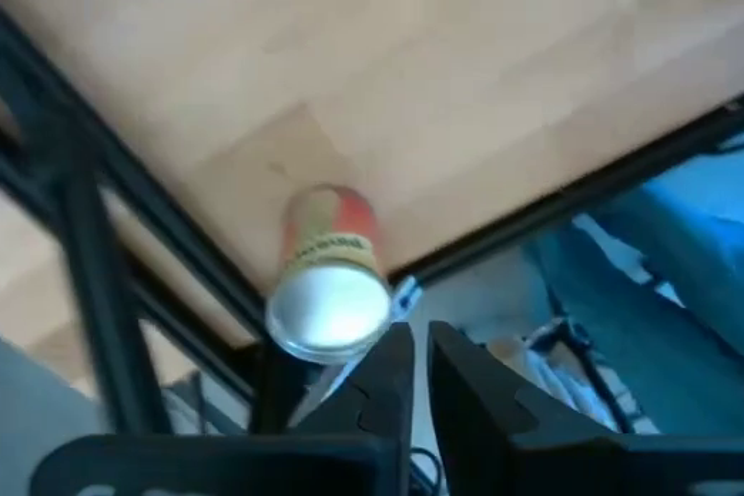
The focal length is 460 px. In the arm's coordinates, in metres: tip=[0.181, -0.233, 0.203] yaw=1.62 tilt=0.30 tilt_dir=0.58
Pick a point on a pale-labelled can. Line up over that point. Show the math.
Pale-labelled can: pixel (329, 300)
Going straight down, the gripper lands at: (334, 96)
Error right in the image ≈ -0.015 m
Error up in the image ≈ -0.079 m
Image right, in the arm's axes = (cos(yaw), sin(yaw)) = (cos(1.62), sin(1.62)) = (-0.049, 0.999)
Image up, in the arm's axes = (-sin(yaw), cos(yaw)) = (-0.999, -0.049)
Move = error right · image right + error up · image up = -0.015 · (-0.049, 0.999) + (-0.079) · (-0.999, -0.049) = (0.080, -0.011) m
Target = tip + move = (0.181, -0.233) + (0.080, -0.011) = (0.261, -0.244) m
Length of the move = √(0.080² + (-0.011)²) = 0.081 m
Already lined up (within 0.02 m)? 0.081 ≥ 0.02, so no
